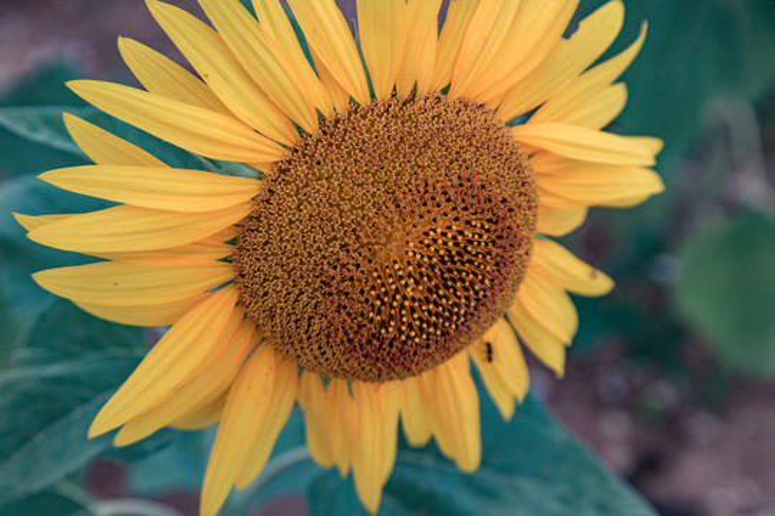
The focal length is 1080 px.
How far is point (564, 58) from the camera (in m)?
0.412
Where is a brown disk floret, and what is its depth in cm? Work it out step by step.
Location: (389, 240)
Opposite edges: (266, 334), (513, 139)
Apparent span = √((513 - 266)² + (334 - 139)²) = 315 px
Physical span ≈ 11.4 cm
Distance = focal length · physical span / apparent span = 1080 · 11.4 / 315 = 39.1 cm
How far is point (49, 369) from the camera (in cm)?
44.8
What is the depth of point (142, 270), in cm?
37.2
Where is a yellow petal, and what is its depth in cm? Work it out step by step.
Location: (134, 228)
Opposite edges: (30, 237), (249, 214)
Apparent span = √((249 - 30)² + (237 - 214)²) = 220 px
Physical span ≈ 7.3 cm
Distance = focal length · physical span / apparent span = 1080 · 7.3 / 220 = 35.8 cm
